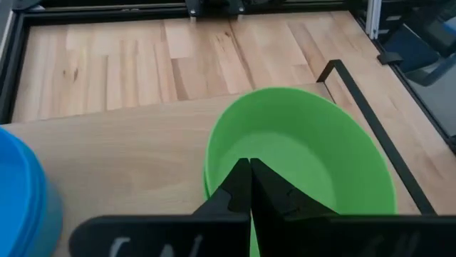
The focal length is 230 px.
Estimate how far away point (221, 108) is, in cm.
22.3
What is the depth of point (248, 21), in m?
0.523
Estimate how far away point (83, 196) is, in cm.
17.1
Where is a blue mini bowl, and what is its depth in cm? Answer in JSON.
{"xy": [30, 203], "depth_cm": 11.4}
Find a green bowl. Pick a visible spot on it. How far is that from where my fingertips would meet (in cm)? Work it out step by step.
Where the fingertips would meet: at (251, 171), depth: about 11.0 cm
Green bowl: at (282, 126), depth: about 18.2 cm
Forward = object depth - fingertip depth = 18.2 - 11.0 = 7.2 cm
Right of the fingertips: about 3.1 cm
Down from the fingertips: about -2.3 cm
Distance = sqrt(forward^2 + right^2 + down^2) = sqrt(7.2^2 + 3.1^2 + (-2.3)^2) = 8.2 cm
